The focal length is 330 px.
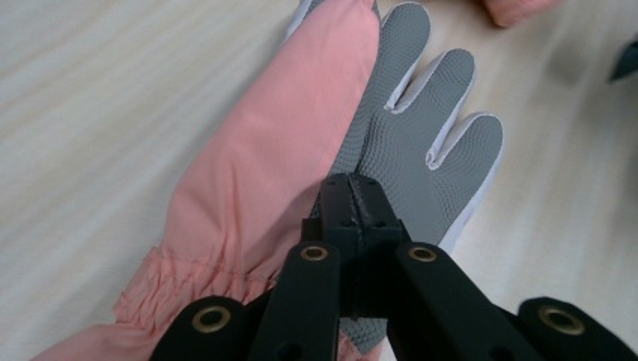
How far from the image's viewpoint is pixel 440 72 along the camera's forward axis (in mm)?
177

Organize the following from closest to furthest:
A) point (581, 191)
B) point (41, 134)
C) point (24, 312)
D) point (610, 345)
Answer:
point (610, 345)
point (24, 312)
point (41, 134)
point (581, 191)

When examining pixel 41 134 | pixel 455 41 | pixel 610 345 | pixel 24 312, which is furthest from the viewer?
pixel 455 41

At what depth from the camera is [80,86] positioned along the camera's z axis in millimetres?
142

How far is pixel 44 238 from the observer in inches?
4.71

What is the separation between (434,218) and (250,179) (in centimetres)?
7.9

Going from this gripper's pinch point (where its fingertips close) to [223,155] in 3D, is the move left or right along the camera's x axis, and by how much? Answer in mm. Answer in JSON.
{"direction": "left", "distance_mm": 47}

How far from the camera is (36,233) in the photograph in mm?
120

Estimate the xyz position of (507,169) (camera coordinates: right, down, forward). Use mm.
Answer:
(100, -6, 172)

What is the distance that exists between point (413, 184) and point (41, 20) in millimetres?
186

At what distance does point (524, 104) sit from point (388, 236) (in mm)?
162

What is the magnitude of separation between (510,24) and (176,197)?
0.216m

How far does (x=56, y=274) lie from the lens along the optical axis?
0.117 metres

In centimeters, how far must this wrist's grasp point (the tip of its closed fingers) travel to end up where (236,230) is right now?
4.3

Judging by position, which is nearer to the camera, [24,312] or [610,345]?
[610,345]

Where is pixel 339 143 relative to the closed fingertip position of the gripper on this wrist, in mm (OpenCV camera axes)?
(0, -25, 38)

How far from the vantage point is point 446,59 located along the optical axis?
0.180 metres

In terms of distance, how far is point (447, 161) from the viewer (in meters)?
0.161

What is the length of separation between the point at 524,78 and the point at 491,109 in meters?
0.037

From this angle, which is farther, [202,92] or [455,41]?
[455,41]

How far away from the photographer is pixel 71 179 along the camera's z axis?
0.128 metres

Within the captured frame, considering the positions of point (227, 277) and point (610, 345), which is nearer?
point (610, 345)

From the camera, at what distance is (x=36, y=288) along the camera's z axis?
0.114 metres

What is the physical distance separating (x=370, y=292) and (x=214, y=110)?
4.31 inches

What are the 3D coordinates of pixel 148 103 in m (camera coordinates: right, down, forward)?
(-0.077, -0.035, 0.146)

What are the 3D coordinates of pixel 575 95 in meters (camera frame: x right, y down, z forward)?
(0.160, -0.053, 0.202)

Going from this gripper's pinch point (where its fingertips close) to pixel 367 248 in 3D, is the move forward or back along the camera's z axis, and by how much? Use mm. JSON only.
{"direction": "back", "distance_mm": 33}
